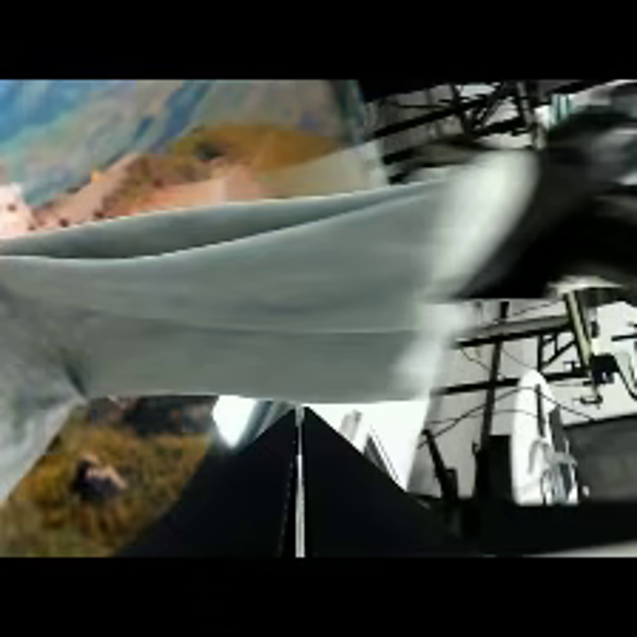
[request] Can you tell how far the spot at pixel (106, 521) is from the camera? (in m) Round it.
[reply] 0.46m.
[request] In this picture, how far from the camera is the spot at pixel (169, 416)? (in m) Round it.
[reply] 0.53m.
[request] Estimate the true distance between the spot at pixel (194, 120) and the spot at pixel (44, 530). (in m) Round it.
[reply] 0.36m.
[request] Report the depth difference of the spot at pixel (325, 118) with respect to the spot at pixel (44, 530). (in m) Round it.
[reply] 0.42m.
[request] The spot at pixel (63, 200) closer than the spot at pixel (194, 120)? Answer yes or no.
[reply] Yes.
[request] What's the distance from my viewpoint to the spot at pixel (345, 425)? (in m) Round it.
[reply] 0.81m.
